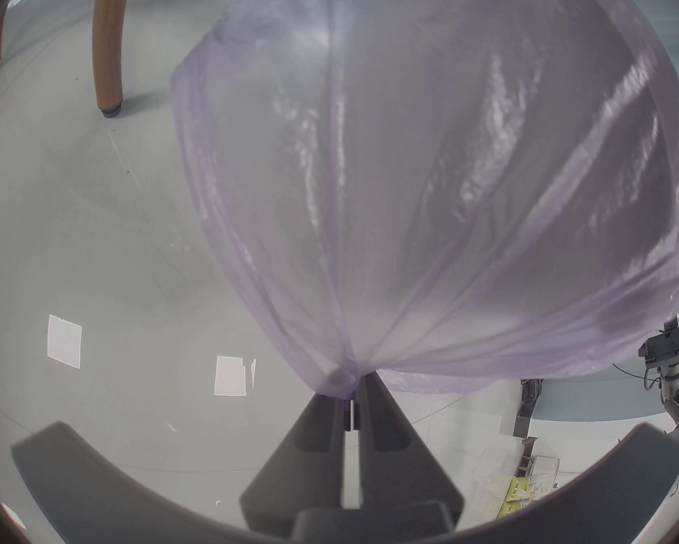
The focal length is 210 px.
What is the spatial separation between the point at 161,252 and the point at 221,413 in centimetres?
14.5

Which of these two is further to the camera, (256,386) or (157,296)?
(256,386)

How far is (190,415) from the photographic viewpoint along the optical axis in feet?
0.448

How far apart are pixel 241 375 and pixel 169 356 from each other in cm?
6.2

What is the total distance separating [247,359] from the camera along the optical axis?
16.9cm

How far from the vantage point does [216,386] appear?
0.153 metres

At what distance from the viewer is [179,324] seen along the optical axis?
0.144 meters

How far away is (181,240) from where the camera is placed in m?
0.151

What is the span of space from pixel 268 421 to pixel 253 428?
1.6 centimetres

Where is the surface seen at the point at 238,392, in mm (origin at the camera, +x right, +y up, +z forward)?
(-89, -106, 163)

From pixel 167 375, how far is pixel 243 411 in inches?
2.87

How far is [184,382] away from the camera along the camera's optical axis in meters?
0.139

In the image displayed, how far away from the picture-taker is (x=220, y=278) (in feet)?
0.533

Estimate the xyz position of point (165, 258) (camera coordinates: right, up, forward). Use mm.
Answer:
(-142, 9, 143)

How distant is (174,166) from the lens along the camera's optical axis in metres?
0.145

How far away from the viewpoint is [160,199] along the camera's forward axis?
0.141 m

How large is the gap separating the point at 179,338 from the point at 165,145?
172mm

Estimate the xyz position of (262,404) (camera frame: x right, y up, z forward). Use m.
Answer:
(-0.071, -0.122, 0.172)

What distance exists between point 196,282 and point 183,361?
6.6cm

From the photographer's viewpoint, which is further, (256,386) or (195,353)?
(256,386)
